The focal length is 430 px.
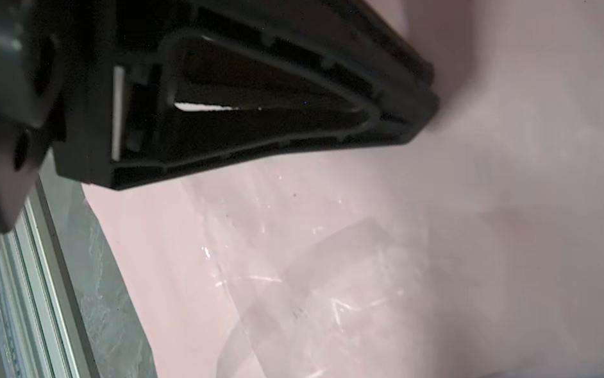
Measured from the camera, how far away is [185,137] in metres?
0.102

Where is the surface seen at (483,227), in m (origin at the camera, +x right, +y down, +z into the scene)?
(0.039, 0.008, 0.108)

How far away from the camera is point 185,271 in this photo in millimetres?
161

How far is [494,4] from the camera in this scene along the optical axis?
10.4 cm

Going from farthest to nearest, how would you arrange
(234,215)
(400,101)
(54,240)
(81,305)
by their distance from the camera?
(54,240), (81,305), (234,215), (400,101)

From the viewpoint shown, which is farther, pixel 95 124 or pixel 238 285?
pixel 238 285

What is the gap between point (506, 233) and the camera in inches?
4.17

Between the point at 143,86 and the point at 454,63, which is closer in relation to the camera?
the point at 143,86

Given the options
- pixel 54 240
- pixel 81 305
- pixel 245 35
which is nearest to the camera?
pixel 245 35

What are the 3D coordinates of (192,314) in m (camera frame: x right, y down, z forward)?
(-0.043, 0.045, 0.162)

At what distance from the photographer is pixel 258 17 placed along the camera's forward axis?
73mm

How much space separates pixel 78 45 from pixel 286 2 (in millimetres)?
37

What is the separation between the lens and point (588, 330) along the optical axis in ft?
0.326

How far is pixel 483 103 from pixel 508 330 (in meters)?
0.047

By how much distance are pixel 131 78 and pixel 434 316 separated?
8.8 centimetres

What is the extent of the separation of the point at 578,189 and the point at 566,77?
0.070 ft

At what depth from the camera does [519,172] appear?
10.4 cm

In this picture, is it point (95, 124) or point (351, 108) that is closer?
point (95, 124)

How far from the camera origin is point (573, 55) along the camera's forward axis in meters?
0.098

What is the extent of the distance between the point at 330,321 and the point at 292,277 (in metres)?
0.016

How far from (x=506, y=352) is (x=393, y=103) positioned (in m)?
0.056

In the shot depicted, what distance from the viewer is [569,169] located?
100mm

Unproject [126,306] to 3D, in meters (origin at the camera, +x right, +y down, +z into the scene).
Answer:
(-0.128, 0.079, 0.297)
